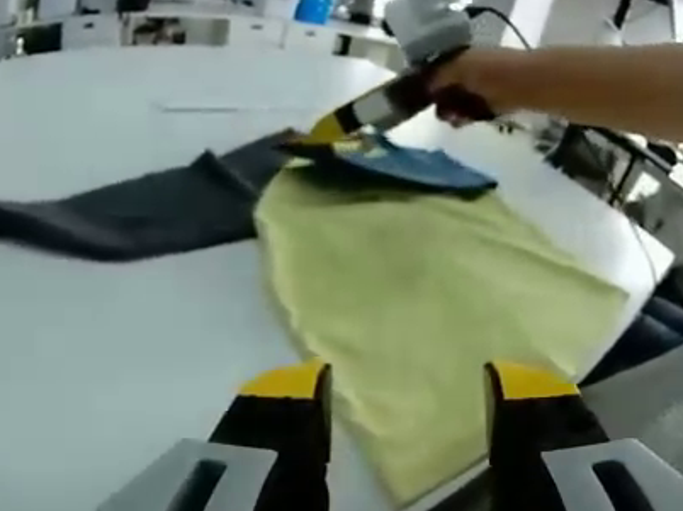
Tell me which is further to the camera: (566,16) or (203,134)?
(566,16)

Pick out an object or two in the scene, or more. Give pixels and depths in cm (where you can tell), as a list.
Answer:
- white table (34, 323)
- garment (408, 272): 30.8 cm

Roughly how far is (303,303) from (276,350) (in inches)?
1.78

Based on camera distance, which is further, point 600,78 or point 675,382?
point 600,78

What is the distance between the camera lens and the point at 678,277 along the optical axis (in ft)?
3.85

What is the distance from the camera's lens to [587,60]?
0.19m

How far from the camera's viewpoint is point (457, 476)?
0.18m

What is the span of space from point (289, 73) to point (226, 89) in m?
0.24

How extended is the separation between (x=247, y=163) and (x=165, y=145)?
0.399 ft

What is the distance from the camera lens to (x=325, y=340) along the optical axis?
238 mm

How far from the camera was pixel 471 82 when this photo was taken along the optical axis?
256mm

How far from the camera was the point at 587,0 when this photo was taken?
2.88 meters

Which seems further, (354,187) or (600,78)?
(354,187)

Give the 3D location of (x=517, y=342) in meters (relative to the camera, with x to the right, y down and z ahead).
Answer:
(0.138, 0.074, 0.262)

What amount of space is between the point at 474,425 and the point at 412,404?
0.144ft

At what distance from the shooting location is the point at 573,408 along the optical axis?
0.07 meters

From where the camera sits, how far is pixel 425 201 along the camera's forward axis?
412mm

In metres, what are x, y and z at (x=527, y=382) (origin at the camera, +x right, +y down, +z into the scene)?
(0.053, 0.039, 0.092)
